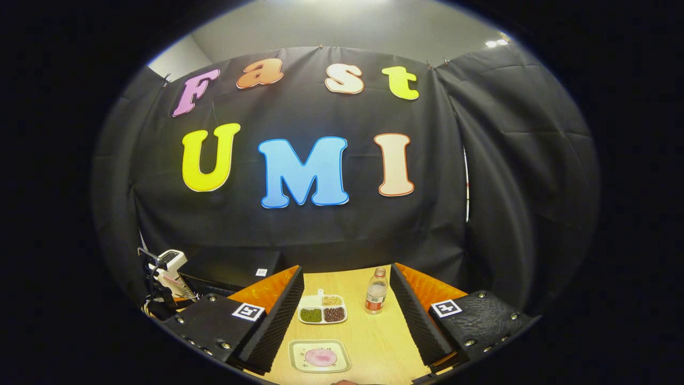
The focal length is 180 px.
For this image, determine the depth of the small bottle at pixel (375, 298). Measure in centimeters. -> It's roughly 38.8 cm from the lens.
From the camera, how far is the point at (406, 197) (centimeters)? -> Close to 65.5 cm.
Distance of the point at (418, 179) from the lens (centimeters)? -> It's about 65.1 cm away.
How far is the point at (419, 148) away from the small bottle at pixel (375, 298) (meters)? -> 0.638 m
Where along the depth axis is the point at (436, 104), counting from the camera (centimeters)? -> About 60.4 cm from the camera.
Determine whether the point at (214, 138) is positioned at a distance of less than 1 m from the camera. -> Yes
